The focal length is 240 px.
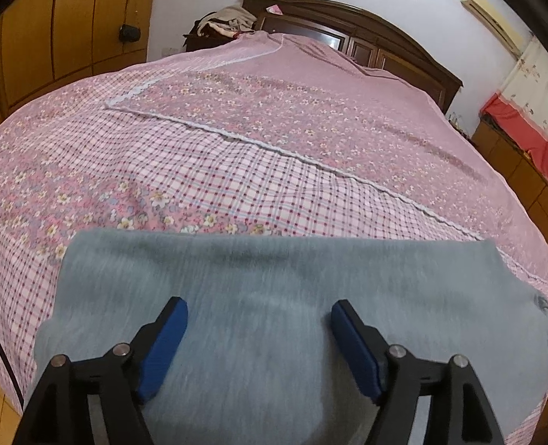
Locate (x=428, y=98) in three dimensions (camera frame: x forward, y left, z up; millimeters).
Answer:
(1678, -1463, 1187)

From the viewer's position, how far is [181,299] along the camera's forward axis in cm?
10.4

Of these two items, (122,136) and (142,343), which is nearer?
(142,343)

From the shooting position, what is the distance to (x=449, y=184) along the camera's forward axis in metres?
0.312

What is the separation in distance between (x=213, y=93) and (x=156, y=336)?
0.338 meters

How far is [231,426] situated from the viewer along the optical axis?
0.077m

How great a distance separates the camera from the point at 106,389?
0.047 meters

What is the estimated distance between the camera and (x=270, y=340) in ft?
0.346

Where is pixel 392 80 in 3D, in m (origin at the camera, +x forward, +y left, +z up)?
(1.604, -1.029, 1.237)

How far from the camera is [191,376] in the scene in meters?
0.090

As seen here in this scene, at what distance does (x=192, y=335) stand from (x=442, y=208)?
295mm

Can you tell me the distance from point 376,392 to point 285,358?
5.2 cm

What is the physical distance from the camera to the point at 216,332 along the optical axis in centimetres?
10.3

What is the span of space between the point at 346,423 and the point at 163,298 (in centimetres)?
11.8

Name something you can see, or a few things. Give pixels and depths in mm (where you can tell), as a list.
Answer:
- grey knit pants [268, 297]: 122 mm
- bed [229, 160]

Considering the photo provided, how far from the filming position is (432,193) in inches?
10.23

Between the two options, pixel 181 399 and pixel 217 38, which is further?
pixel 217 38
